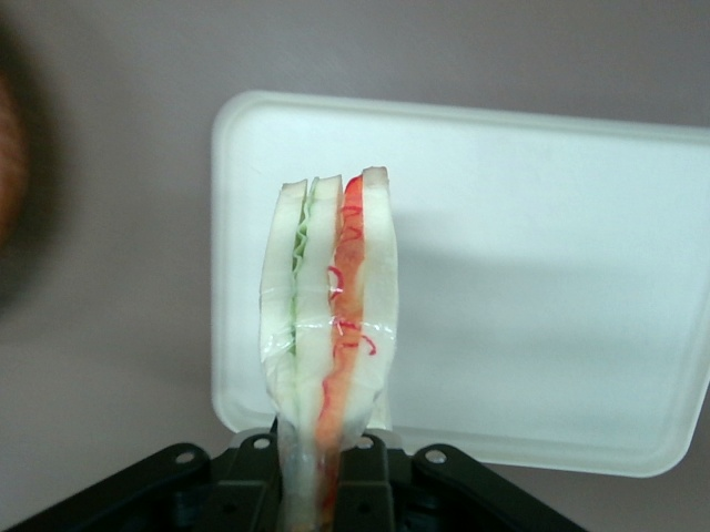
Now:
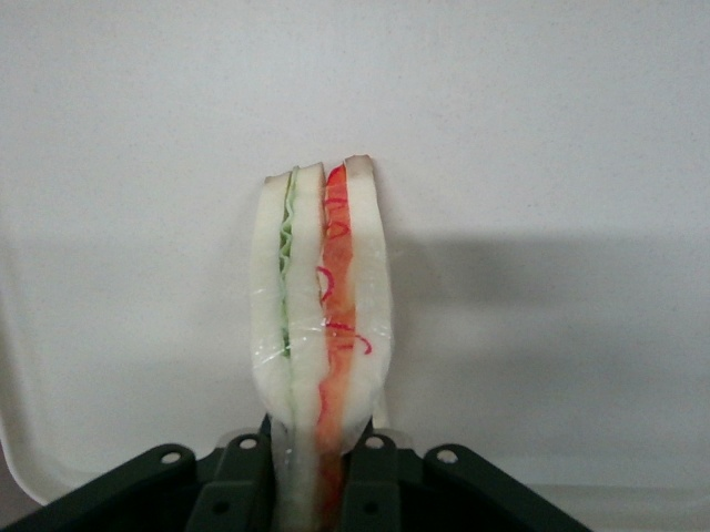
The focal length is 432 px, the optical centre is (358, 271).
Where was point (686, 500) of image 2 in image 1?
[640, 457]
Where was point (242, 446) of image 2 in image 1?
on the gripper
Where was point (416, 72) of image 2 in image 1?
[526, 194]
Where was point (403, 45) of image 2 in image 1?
[521, 179]
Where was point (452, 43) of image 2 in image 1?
[549, 182]
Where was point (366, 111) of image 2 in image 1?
[493, 211]
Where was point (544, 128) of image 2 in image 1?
[592, 234]
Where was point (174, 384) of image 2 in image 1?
hidden
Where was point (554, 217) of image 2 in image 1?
[590, 284]
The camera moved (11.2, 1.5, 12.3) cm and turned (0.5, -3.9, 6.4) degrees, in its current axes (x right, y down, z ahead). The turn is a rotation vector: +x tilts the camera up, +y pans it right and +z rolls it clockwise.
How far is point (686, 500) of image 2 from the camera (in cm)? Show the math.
Match in image 1: (640, 457)
Lens distortion: small
Without the rotation = (640, 457) rotated by (-0.5, 3.9, -6.4) degrees = (706, 435)
Disparity in y = 435 - 500 = -65 px
Pixels from centre = 435 - 271 = 164 px
Depth = (focal length × move down - pixels from centre × move ahead) / disparity = (432 × 1.5 - 164 × 12.3) / (-65) = (648 - 2017.2) / (-65) = -1369.2 / (-65) = 21.1 cm
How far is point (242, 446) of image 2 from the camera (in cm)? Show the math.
Match in image 1: it moves with the camera, so can't triangulate
Depth ≈ 11.6 cm
